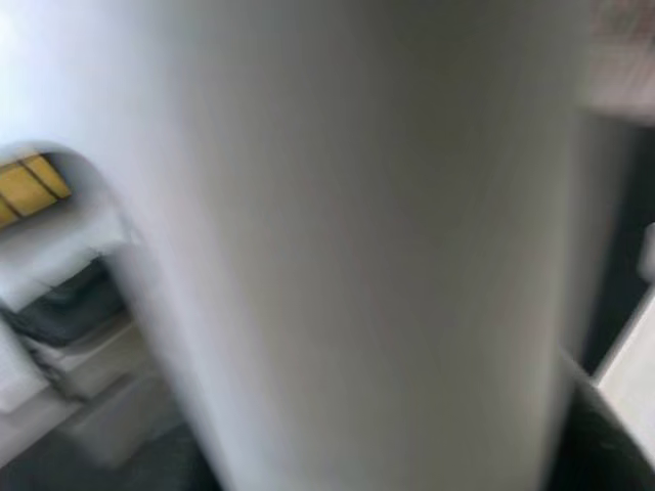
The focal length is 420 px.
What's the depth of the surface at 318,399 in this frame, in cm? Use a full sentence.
The distance from the camera to the surface at 318,399 is 6.0 cm.
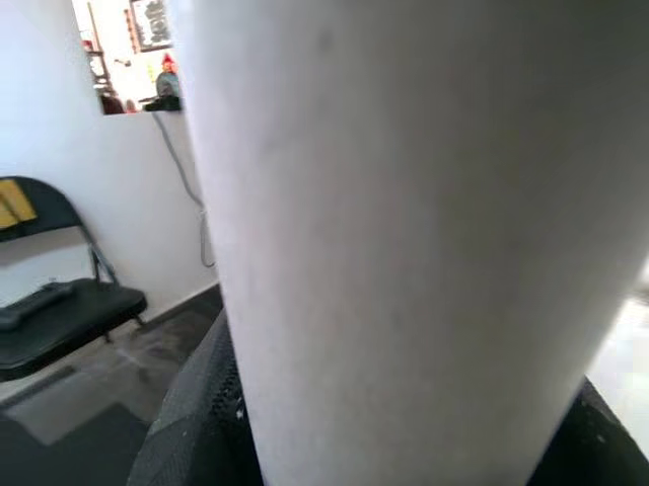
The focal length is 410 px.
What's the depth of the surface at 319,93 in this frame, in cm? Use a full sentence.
The distance from the camera to the surface at 319,93 is 4.1 cm.
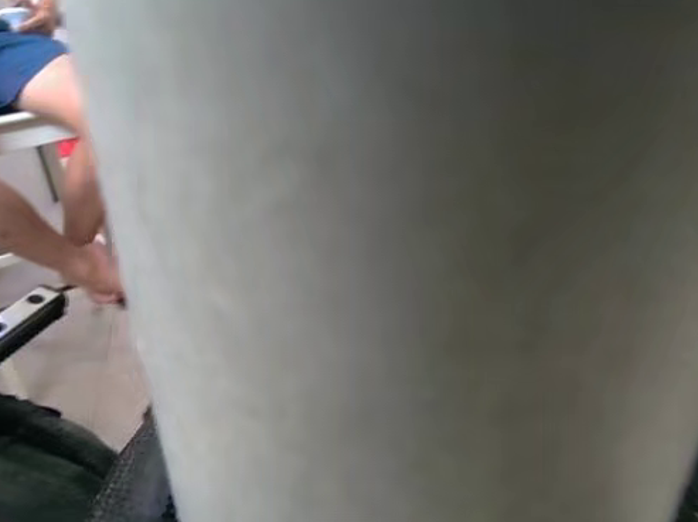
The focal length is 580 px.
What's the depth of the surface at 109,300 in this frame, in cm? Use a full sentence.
The distance from the camera to the surface at 109,300 is 110.7 cm.
